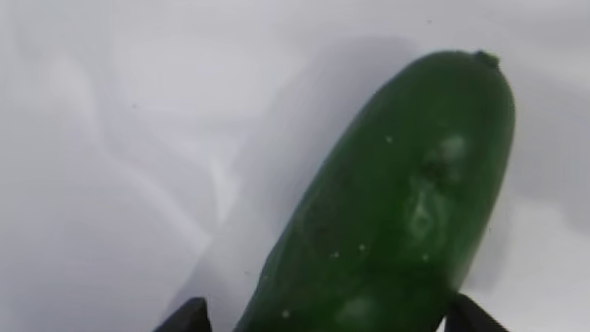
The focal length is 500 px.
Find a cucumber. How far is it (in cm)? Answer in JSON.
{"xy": [377, 276], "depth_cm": 9.3}
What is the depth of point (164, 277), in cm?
16.7
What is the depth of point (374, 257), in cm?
9.2
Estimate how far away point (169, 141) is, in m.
0.15
